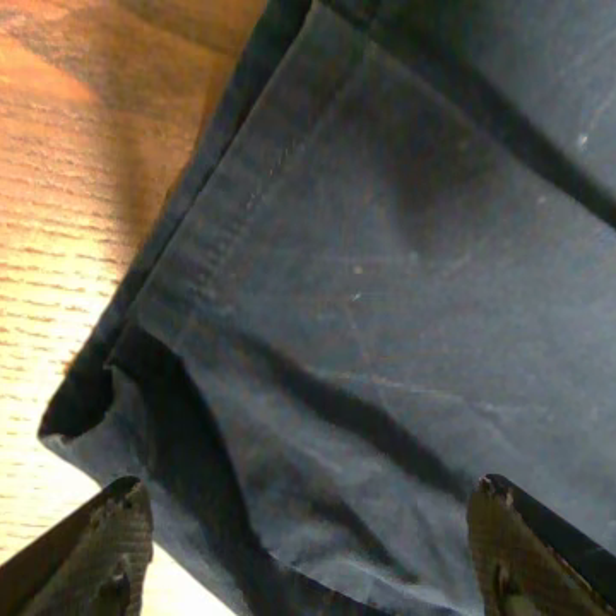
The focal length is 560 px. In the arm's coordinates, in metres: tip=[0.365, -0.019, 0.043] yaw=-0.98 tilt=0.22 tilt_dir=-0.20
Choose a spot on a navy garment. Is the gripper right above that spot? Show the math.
Navy garment: at (491, 267)
Spot straight below the gripper: (277, 380)
Offset right in the image ≈ 0.055 m
Offset up in the image ≈ 0.028 m
Image right, in the arm's axes = (cos(yaw), sin(yaw)) = (cos(-0.98), sin(-0.98)) = (0.557, -0.830)
Image up, in the arm's axes = (-sin(yaw), cos(yaw)) = (0.830, 0.557)
Move = offset right × image right + offset up × image up = 0.055 × (0.557, -0.830) + 0.028 × (0.830, 0.557) = (0.054, -0.030) m
Goal = tip + move = (0.365, -0.019) + (0.054, -0.030) = (0.419, -0.049) m
Length of the move = √(0.054² + (-0.030)²) = 0.062 m
Lined up (within 0.02 m)? 0.062 ≥ 0.02, so no
